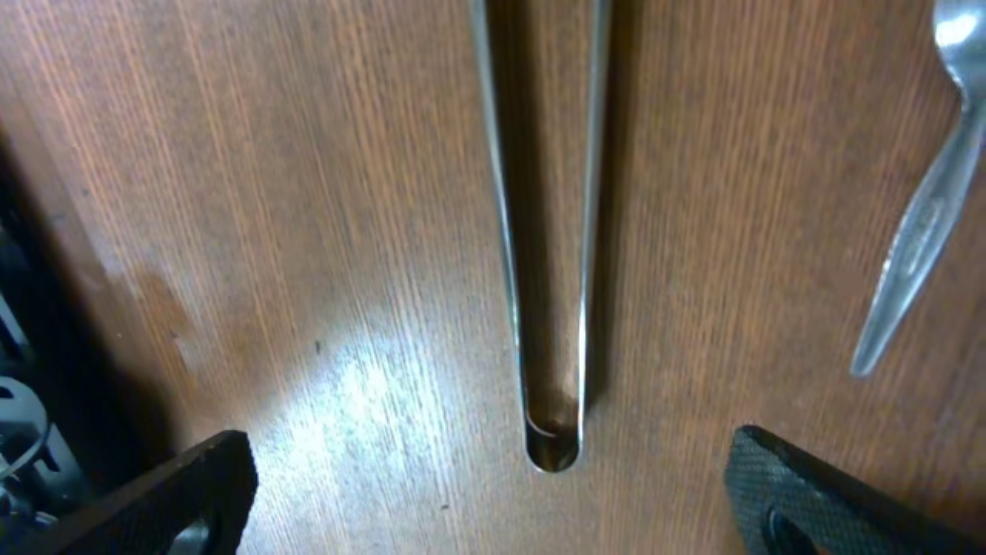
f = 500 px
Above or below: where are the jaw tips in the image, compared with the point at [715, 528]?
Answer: Above.
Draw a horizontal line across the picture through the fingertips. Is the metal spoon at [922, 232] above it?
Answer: Yes.
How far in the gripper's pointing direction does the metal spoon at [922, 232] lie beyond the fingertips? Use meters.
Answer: 0.063 m.
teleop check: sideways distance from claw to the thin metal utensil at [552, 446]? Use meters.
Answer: 0.024 m to the right.
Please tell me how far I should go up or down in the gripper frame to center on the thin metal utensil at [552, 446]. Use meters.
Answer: 0.075 m down.
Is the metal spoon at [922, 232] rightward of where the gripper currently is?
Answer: Yes.
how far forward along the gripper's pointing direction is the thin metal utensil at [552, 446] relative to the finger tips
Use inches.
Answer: 3.1 in.
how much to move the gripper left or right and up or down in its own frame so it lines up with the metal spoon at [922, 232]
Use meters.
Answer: 0.123 m to the right, 0.022 m up.
